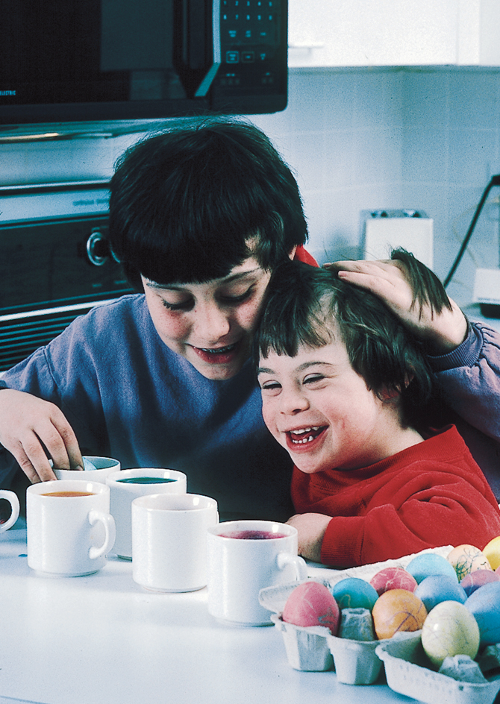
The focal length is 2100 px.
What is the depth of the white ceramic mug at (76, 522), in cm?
200.4
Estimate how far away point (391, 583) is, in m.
1.855
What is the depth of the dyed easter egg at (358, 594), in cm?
182.6
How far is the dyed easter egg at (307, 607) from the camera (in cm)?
179.6
